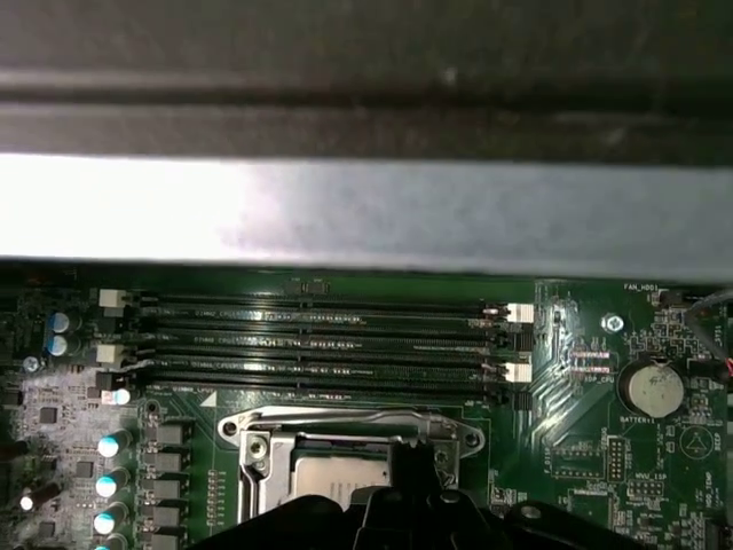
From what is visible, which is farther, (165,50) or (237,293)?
(237,293)

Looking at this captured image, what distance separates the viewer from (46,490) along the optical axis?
175 millimetres

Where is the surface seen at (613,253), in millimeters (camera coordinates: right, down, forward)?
(16, -2, 28)

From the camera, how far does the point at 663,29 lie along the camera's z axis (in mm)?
26

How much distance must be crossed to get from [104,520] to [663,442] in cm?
21.5

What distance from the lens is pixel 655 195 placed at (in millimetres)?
28

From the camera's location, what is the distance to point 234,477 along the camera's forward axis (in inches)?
6.96

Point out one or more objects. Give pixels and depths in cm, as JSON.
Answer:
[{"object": "cpu cover", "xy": [348, 430], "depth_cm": 17.4}]

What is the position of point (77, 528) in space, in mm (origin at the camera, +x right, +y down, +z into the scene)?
(-115, 98, 179)

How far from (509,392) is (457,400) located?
0.85 inches

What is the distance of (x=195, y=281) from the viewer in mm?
181

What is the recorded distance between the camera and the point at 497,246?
2.8 cm

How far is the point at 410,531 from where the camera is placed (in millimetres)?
93

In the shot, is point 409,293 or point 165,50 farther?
point 409,293

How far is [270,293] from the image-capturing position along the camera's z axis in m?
0.179

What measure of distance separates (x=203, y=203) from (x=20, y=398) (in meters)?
0.207
